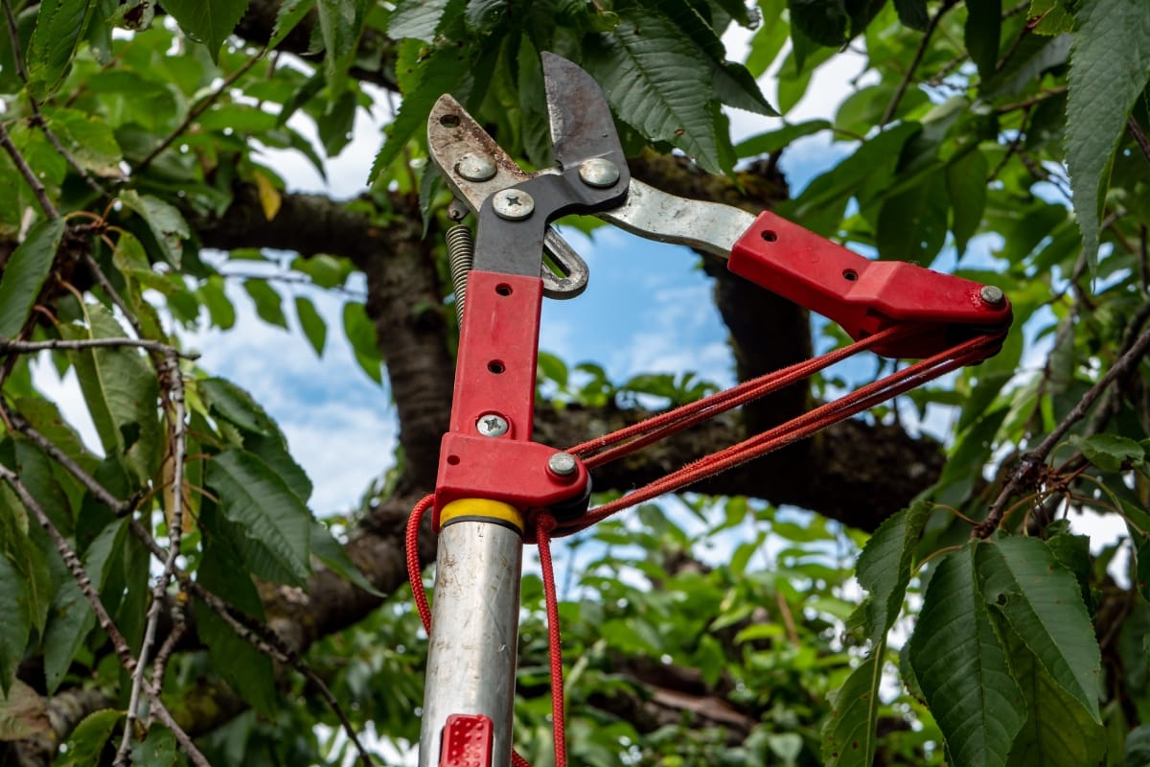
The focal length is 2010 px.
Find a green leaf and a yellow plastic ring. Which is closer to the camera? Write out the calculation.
Green leaf: pixel (1045, 613), depth ≈ 81.9 cm
Yellow plastic ring: pixel (481, 512), depth ≈ 74.1 cm
Comparison: 74.1 < 81.9
Answer: yellow plastic ring
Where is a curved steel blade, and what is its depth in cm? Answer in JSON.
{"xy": [478, 143], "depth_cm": 84.0}
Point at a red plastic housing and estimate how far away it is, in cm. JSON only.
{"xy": [863, 289], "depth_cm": 80.4}
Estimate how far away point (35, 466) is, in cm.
103.9
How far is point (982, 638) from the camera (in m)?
0.834
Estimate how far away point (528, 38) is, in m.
0.951
